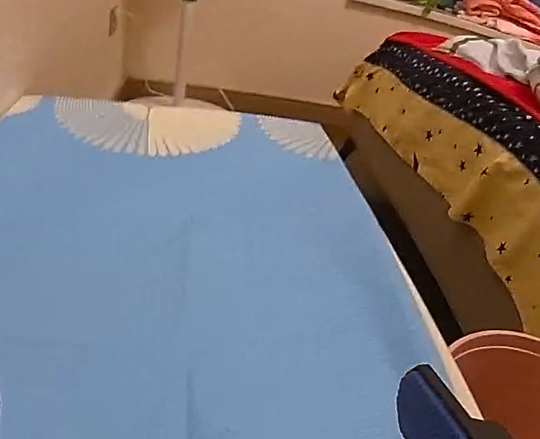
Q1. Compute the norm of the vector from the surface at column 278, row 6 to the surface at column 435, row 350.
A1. around 149.3 centimeters

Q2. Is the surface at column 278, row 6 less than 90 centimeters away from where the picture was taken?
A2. no

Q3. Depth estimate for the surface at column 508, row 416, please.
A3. around 48.9 centimeters

